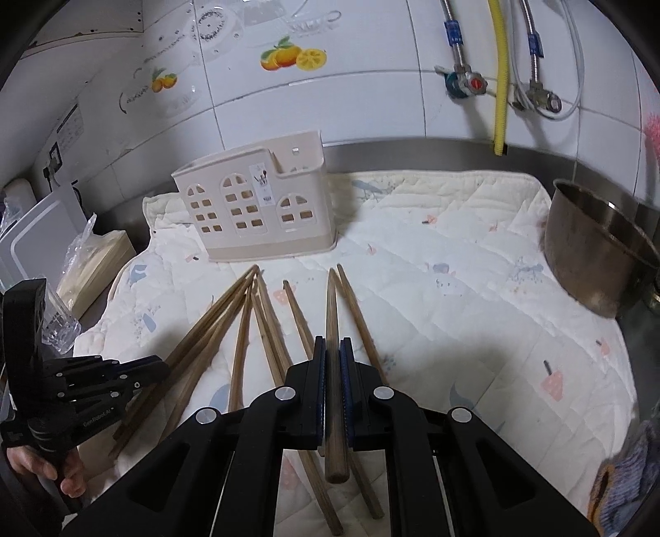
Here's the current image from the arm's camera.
Prompt: At what distance from the camera does pixel (x=177, y=172) appear? Measure in millimetres. Just the number.
Response: 258

Prompt: What's the 3D distance pixel (x=343, y=281) to pixel (x=154, y=125)? Measure in millimetres. Just the number.
Response: 465

Prompt: Is the separation between pixel (x=329, y=177) and the camera under 500 mm?
Response: yep

Prompt: What depth does the camera see pixel (x=243, y=369) at? Measure in millimetres. Just the number.
Response: 198

Prompt: What distance separates pixel (x=486, y=380) from the camera? Measure in millimetres. Just the number.
Response: 153

Prompt: What's the depth to pixel (x=233, y=331)? Measure in millimetres. Just the number.
Response: 234

Prompt: how far away is pixel (x=343, y=281) from the camera in this shot
Measure in millimetres. Just the number.
Response: 264

Prompt: Tell me how far into the scene pixel (x=154, y=125) sits, measured from the camera. Measure in millimetres. Just the number.
Response: 333

